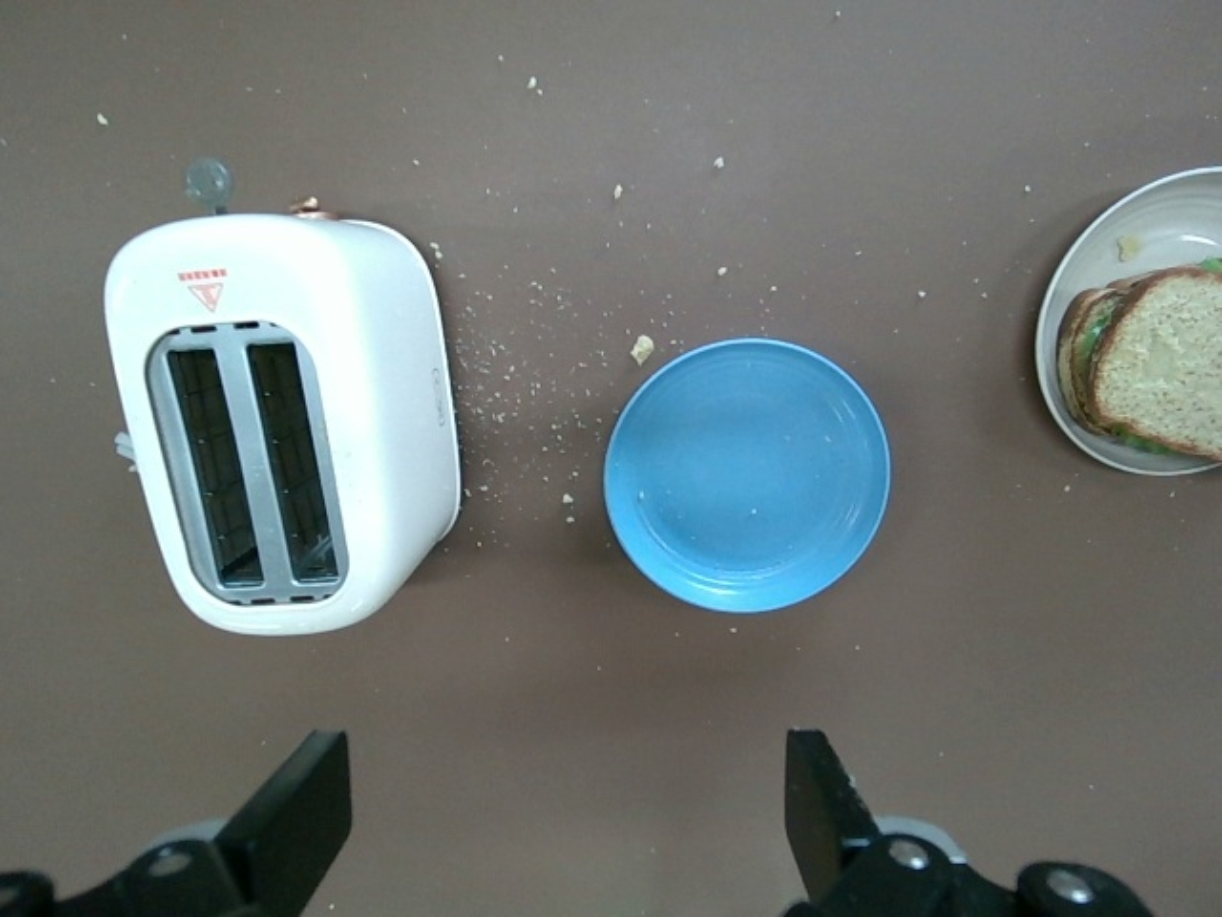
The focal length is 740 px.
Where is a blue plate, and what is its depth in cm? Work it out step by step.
Position in the image: (749, 459)
Opposite edges: (606, 475), (888, 475)
Size in the image = 888 - 606 = 282 px
Physical size: about 19.7 cm
Distance from the camera = focal length * physical size / size in the image = 740 * 19.7 / 282 = 51.7 cm
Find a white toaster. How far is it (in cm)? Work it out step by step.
Position in the image: (277, 344)
Opposite edges: (255, 214), (324, 629)
Size in the image = sqrt((324 - 255)^2 + (629 - 214)^2) = 421 px
Physical size: about 21.5 cm
Distance from the camera = focal length * physical size / size in the image = 740 * 21.5 / 421 = 37.8 cm
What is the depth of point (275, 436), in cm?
39.0
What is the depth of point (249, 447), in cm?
37.7
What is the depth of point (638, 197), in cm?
49.1
